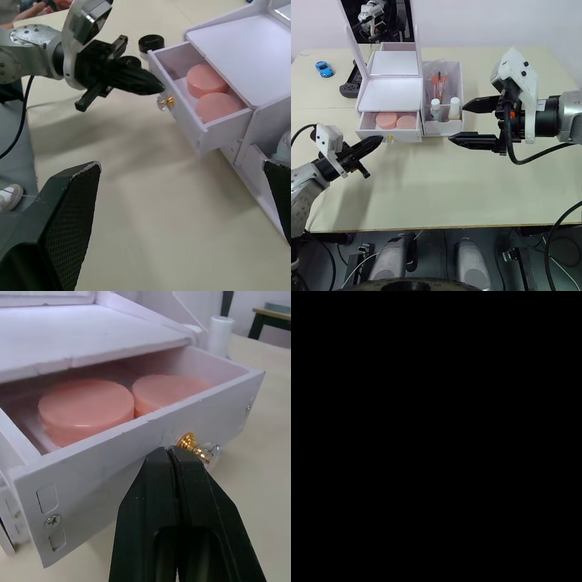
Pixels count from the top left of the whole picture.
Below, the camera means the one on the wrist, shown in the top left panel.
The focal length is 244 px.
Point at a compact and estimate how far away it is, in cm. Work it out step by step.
Location: (151, 43)
Endpoints: (139, 48), (163, 37)
Apparent size = sqrt((163 - 139)**2 + (48 - 37)**2) = 26 px
Actual size ~ 5.2 cm
Depth = focal length * actual size / apparent size = 244 * 5.2 / 26 = 48.8 cm
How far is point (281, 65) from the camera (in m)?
0.270
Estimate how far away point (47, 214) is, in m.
0.060
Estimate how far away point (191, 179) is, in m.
0.328
